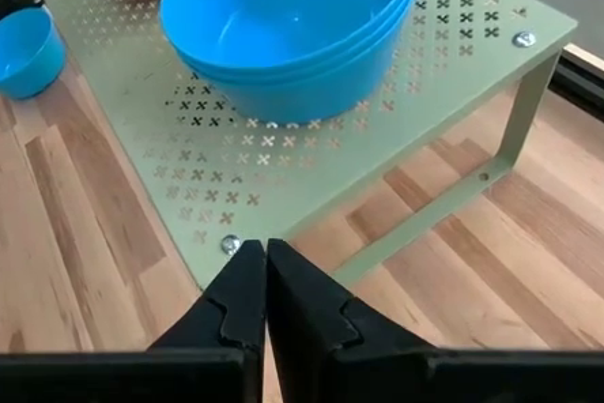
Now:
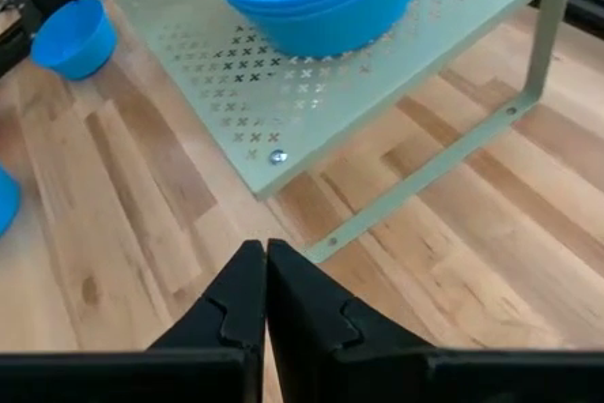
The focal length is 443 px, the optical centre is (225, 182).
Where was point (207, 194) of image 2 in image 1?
[155, 244]
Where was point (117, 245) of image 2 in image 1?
[51, 298]
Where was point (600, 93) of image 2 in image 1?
[575, 165]
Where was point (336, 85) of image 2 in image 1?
[302, 159]
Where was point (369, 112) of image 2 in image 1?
[338, 197]
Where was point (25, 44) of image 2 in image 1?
out of view
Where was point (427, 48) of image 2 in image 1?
[407, 126]
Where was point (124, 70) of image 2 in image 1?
[72, 92]
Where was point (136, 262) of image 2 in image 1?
[72, 319]
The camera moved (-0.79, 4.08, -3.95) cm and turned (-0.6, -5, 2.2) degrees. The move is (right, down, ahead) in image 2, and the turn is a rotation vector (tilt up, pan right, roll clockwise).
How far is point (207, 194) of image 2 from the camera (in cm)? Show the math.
Match in image 1: (155, 244)
Lens distortion: small
With the camera's turn undone = (155, 244) rotated by (0.6, 5, -2.2) degrees = (197, 241)
Disparity in y = 241 - 194 = 47 px
Pixels from centre = 241 - 182 = 59 px
Depth = (focal length · move down - pixels from centre · move ahead) / disparity = (443 · 4.08 - 59 · (-3.95)) / 47 = (1807.44 - (-233.05)) / 47 = 2040.49 / 47 = 43.4 cm
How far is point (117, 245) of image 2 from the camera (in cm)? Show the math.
Match in image 1: (51, 298)
Lens distortion: small
With the camera's turn undone = (51, 298) rotated by (0.6, 5, -2.2) degrees = (99, 295)
Disparity in y = 295 - 245 = 50 px
Pixels from centre = 295 - 182 = 113 px
Depth = (focal length · move down - pixels from centre · move ahead) / disparity = (443 · 4.08 - 113 · (-3.95)) / 50 = (1807.44 - (-446.35)) / 50 = 2253.79 / 50 = 45.1 cm
